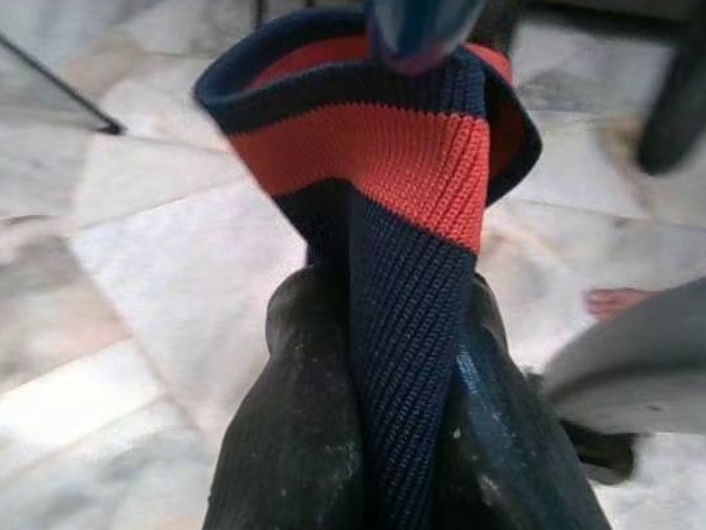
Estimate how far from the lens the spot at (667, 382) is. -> 28.4 centimeters
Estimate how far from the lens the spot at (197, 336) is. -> 78.3 centimeters
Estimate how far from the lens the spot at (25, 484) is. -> 65.9 centimeters
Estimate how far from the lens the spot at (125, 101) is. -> 99.7 centimeters
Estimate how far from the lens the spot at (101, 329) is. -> 77.9 centimeters
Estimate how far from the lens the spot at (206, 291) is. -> 82.0 centimeters
